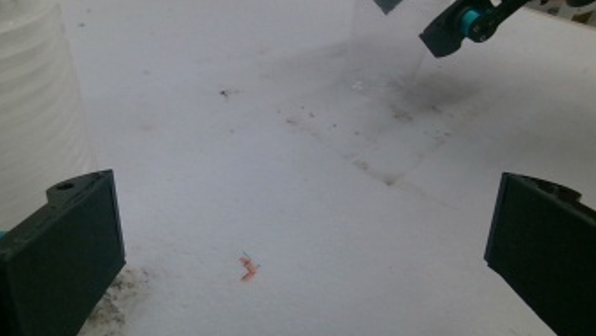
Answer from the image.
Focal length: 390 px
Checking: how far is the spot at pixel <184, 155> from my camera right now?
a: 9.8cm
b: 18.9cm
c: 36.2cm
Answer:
b: 18.9cm
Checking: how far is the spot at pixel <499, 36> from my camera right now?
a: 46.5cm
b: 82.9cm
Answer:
a: 46.5cm
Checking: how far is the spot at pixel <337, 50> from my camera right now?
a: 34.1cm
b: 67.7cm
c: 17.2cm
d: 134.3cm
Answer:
a: 34.1cm
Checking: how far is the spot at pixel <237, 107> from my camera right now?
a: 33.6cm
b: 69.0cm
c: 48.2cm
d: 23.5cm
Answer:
d: 23.5cm
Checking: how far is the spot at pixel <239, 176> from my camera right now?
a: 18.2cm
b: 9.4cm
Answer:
a: 18.2cm
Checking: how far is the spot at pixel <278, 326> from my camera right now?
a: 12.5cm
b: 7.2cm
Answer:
a: 12.5cm
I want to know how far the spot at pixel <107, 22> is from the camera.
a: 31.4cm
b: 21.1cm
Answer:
a: 31.4cm
